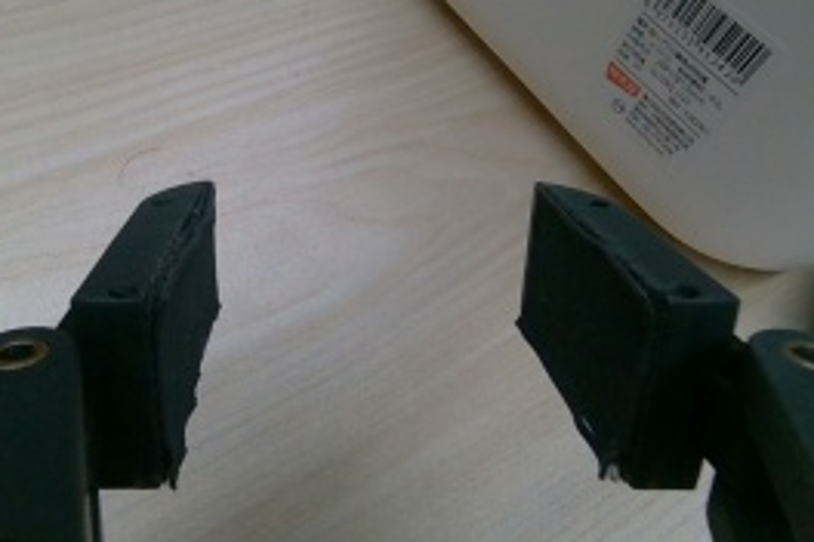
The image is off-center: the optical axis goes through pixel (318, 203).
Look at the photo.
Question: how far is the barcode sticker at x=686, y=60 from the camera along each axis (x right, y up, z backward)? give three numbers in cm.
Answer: (7.6, 3.0, -13.7)

